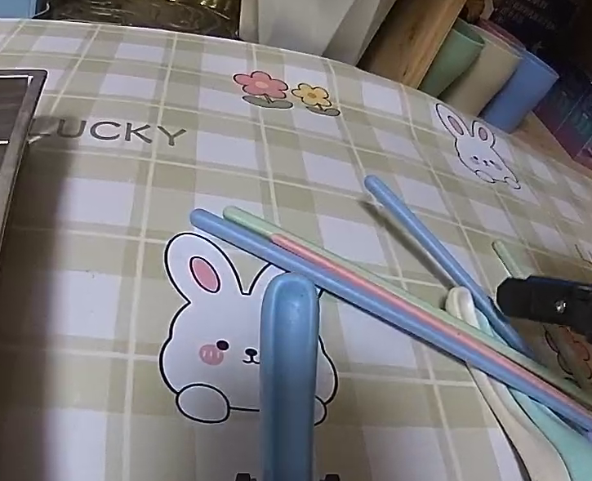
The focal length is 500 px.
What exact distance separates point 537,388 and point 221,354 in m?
0.15

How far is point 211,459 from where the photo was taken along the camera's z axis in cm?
15.3

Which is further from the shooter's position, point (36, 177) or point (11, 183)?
point (36, 177)

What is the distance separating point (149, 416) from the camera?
0.16 metres

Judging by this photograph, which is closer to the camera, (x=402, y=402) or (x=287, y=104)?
(x=402, y=402)

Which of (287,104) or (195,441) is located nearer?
(195,441)

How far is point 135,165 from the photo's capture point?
0.25 m

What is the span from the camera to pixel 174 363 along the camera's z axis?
176 mm

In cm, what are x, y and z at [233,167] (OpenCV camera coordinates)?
(-3.4, -4.2, 27.8)

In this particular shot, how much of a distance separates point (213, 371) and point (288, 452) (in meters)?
0.07

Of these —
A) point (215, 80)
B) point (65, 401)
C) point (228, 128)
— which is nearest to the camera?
point (65, 401)

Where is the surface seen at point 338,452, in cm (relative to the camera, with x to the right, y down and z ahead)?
(1.6, 7.7, 17.1)

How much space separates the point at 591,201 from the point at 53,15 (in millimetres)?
598

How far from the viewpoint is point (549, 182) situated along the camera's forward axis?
469mm

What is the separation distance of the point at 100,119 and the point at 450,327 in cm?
22.2

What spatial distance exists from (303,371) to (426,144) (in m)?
0.31

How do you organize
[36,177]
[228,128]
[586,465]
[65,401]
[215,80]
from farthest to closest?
[215,80] > [228,128] > [36,177] > [586,465] > [65,401]

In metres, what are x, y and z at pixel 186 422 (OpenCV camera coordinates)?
(-0.038, 0.061, 0.160)

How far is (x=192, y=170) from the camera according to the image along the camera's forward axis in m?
0.26

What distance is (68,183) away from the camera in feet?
0.74

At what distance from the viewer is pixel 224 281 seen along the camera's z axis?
0.701 ft

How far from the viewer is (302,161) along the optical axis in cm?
30.7

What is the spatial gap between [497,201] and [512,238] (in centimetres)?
4.6
